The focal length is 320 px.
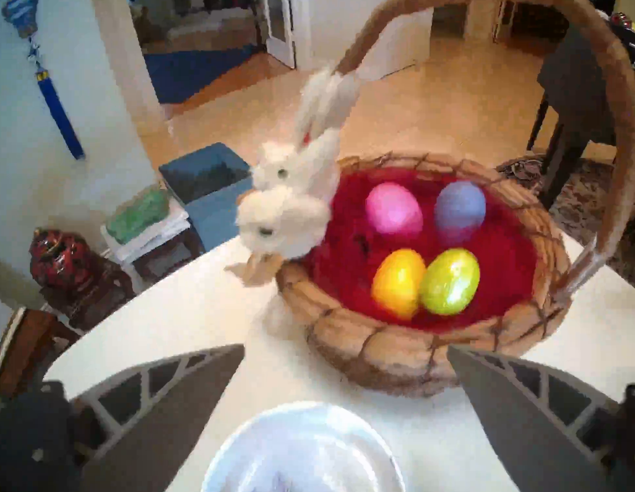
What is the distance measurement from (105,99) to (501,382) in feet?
4.68

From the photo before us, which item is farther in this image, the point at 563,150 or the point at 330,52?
the point at 330,52

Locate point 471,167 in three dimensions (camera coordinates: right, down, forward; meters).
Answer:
(0.144, -0.075, 0.285)

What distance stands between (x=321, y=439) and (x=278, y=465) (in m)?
0.04

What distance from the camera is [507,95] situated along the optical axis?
8.575 feet

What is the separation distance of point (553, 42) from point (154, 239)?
5.74 m

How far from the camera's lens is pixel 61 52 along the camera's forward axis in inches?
34.97

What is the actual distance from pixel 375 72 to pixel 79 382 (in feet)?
10.42

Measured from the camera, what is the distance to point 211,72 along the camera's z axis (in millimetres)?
3331

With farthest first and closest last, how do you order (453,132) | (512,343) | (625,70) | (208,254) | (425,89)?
(425,89)
(453,132)
(208,254)
(512,343)
(625,70)

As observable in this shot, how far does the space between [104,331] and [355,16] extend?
3120 mm

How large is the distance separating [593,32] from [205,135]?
2.55 metres

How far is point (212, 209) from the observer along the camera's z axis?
1.29 metres

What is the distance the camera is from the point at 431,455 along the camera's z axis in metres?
0.23

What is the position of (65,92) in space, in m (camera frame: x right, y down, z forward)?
(-0.864, -0.524, 0.965)

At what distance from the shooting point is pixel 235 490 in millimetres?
199

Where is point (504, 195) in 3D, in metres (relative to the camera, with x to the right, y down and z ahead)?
(0.165, -0.046, 0.263)

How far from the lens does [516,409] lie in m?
0.07

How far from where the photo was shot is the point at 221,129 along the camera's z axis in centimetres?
240.9

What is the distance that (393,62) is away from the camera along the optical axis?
9.630ft

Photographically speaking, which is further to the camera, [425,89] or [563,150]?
[425,89]

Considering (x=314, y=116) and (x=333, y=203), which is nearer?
(x=314, y=116)

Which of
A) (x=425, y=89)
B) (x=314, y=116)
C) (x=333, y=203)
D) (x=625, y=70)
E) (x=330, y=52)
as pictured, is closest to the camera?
(x=625, y=70)
